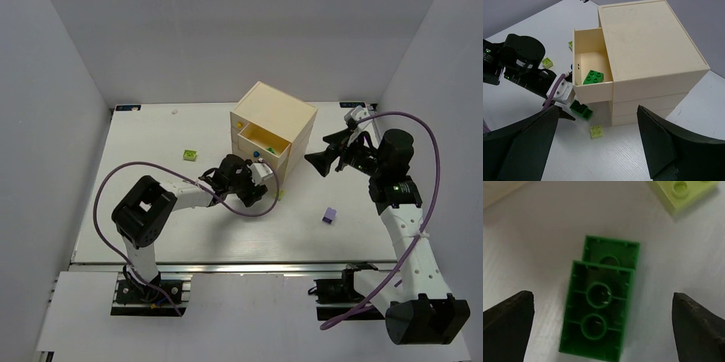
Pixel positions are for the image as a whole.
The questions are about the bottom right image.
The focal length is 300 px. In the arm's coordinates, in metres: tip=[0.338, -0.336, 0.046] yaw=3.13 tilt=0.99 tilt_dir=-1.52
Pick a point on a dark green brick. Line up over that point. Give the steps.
Dark green brick: at (595, 317)
Where the gripper would land: (601, 299)
Gap right in the image ≈ -0.004 m
Gap up in the image ≈ -0.009 m
Image right, in the arm's axes = (cos(yaw), sin(yaw)) = (cos(3.13), sin(3.13)) = (-1.000, 0.012)
Image up, in the arm's axes = (-sin(yaw), cos(yaw)) = (-0.012, -1.000)
Move = gap right · image right + gap up · image up = -0.004 · (-1.000, 0.012) + (-0.009) · (-0.012, -1.000) = (0.004, 0.009) m
Goal = tip + move = (0.338, -0.336) + (0.004, 0.009) = (0.342, -0.327) m
Length of the move = √(0.004² + 0.009²) = 0.010 m
Already lined up (within 0.02 m)? 0.010 < 0.02, so yes
